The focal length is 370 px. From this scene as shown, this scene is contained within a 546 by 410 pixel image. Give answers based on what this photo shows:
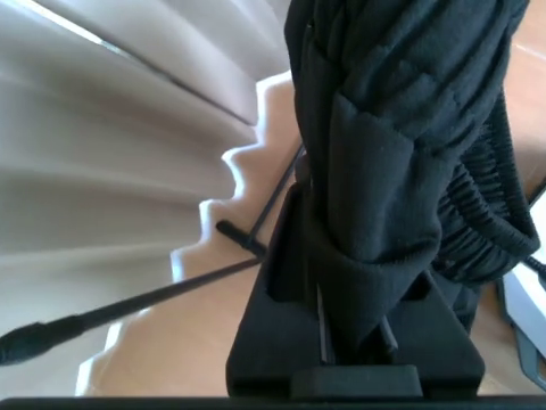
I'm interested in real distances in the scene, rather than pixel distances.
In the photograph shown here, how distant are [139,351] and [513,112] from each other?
1.437m

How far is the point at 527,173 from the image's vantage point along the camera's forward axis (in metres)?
0.962

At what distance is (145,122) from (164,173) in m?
0.129

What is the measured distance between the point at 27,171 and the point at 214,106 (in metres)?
0.425

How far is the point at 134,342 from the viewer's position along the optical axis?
1.372 metres

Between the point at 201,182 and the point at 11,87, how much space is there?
21.39 inches

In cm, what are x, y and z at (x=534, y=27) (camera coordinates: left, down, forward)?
(-71.8, -48.8, 95.9)

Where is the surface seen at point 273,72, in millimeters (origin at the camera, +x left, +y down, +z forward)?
(-4, -409, 1153)

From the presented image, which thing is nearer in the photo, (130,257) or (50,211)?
(50,211)

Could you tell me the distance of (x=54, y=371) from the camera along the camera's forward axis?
1119mm

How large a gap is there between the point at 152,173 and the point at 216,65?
30.1 centimetres

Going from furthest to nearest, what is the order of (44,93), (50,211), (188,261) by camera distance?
(188,261) → (50,211) → (44,93)

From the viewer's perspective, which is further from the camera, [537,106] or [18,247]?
[537,106]

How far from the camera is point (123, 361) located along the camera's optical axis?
1387 mm

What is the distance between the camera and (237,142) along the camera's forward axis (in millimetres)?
1136

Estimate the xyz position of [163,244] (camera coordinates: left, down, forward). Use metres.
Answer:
(0.327, 0.119, 1.155)

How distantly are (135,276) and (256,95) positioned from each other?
652mm

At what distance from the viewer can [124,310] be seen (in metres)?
0.523

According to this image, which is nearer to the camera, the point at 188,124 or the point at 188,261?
the point at 188,124

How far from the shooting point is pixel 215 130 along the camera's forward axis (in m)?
1.004

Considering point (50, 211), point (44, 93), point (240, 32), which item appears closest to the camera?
point (44, 93)

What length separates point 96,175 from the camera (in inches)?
28.69

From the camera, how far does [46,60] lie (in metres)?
0.555
